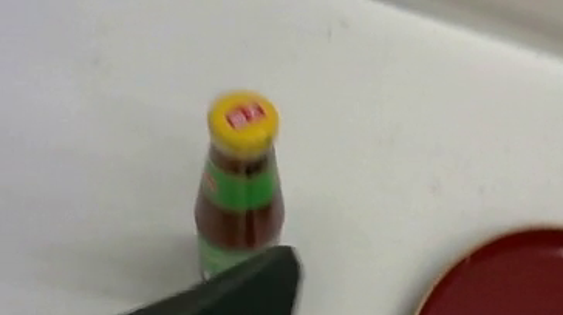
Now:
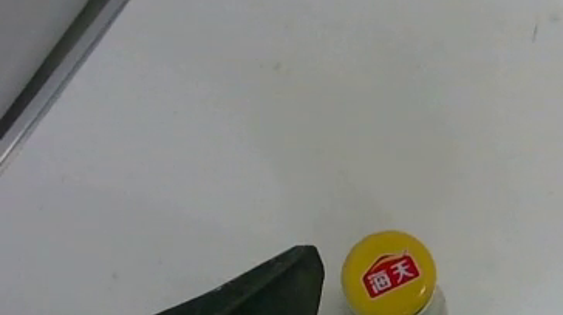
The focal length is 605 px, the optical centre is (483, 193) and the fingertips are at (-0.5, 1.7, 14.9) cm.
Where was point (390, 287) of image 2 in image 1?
[246, 123]
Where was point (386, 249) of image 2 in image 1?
[241, 98]
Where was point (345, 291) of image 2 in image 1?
[212, 130]
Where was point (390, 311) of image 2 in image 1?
[249, 139]
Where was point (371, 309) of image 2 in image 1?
[233, 138]
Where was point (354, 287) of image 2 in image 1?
[219, 123]
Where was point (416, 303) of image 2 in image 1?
[267, 143]
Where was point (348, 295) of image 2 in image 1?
[214, 131]
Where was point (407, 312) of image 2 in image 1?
[261, 139]
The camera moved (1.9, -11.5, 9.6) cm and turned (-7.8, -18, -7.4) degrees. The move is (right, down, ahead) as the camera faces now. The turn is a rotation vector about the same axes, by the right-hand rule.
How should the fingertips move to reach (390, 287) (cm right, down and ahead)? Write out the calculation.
Match in image 1: (246, 123)
Lens distortion: small
Corrected for the turn = (246, 123) rotated by (7.8, 18, 7.4) degrees = (459, 28)
Parallax in y = 28 - 287 = -259 px
Pixels from centre = 28 - 193 = -165 px
Depth = (focal length * move down - pixels from centre * move ahead) / parallax = (605 * (-11.5) - (-165) * 9.6) / (-259) = (-6957.5 - (-1584)) / (-259) = -5373.5 / (-259) = 20.7 cm
Right of the camera = (x - centre x) * depth / focal length = (390 - 483) * 20.7 / 605 = -3.2 cm
Down from the camera = (y - centre y) * depth / focal length = (287 - 193) * 20.7 / 605 = 3.2 cm
From the fingertips = (right, down, depth) - fingertips = (-3.2, 3.2, 20.7) - (-0.5, 1.7, 14.9) = (-2.7, 1.5, 5.8) cm
Would the fingertips close on that exact spot? no
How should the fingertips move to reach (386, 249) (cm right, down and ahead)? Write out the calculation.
Match in image 1: (241, 98)
Lens distortion: small
Corrected for the turn = (241, 98) rotated by (7.8, 18, 7.4) degrees = (457, 3)
Parallax in y = 3 - 249 = -246 px
Pixels from centre = 3 - 193 = -190 px
Depth = (focal length * move down - pixels from centre * move ahead) / parallax = (605 * (-11.5) - (-190) * 9.6) / (-246) = (-6957.5 - (-1824)) / (-246) = -5133.5 / (-246) = 20.9 cm
Right of the camera = (x - centre x) * depth / focal length = (386 - 483) * 20.9 / 605 = -3.4 cm
Down from the camera = (y - centre y) * depth / focal length = (249 - 193) * 20.9 / 605 = 1.9 cm
From the fingertips = (right, down, depth) - fingertips = (-3.4, 1.9, 20.9) - (-0.5, 1.7, 14.9) = (-2.9, 0.2, 6.0) cm
Would the fingertips close on that exact spot? no
